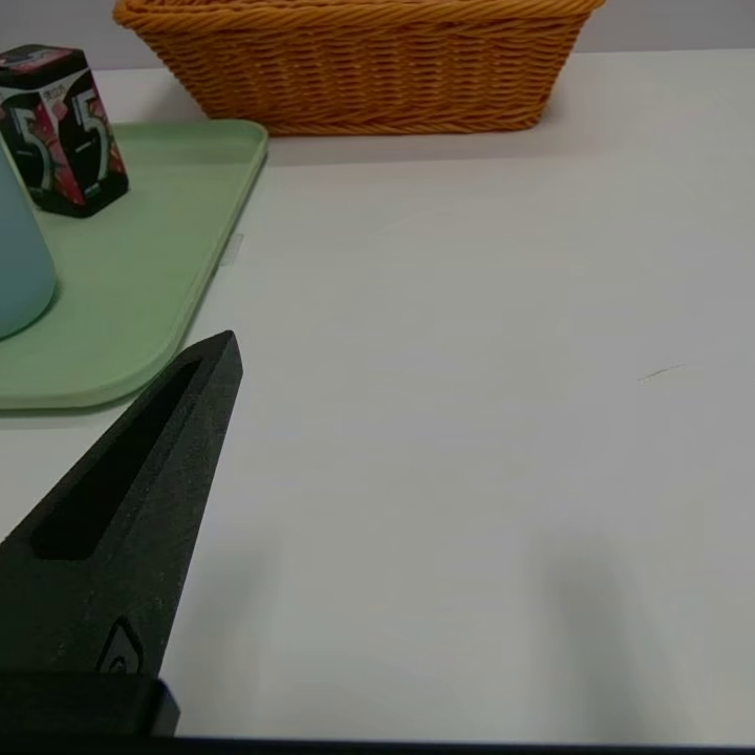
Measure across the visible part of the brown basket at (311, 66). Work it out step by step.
True size ≈ 24.2 cm
Edges: (169, 67), (560, 67)
Size in pixels = 560 - 169 = 391 px
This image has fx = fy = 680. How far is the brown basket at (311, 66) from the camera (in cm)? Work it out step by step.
Depth = focal length × true size / size in pixels = 680 × 24.2 / 391 = 42.1 cm
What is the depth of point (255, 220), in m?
0.378
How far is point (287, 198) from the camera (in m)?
0.395
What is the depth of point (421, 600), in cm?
20.3
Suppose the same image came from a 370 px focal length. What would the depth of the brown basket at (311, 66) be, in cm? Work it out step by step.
Depth = focal length × true size / size in pixels = 370 × 24.2 / 391 = 22.9 cm
